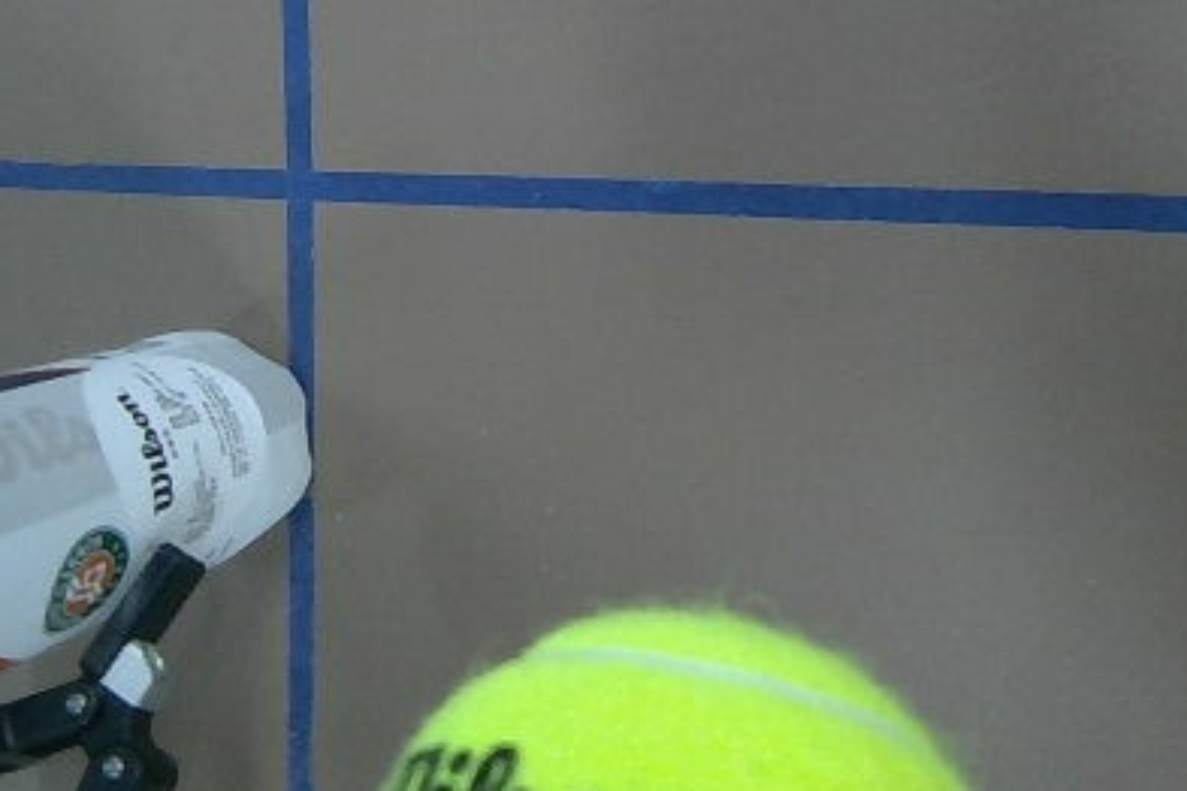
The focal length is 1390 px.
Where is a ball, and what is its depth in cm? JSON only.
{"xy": [665, 759], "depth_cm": 12.0}
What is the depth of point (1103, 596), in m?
0.39
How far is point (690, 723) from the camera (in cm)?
12.4
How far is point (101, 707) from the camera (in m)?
0.37
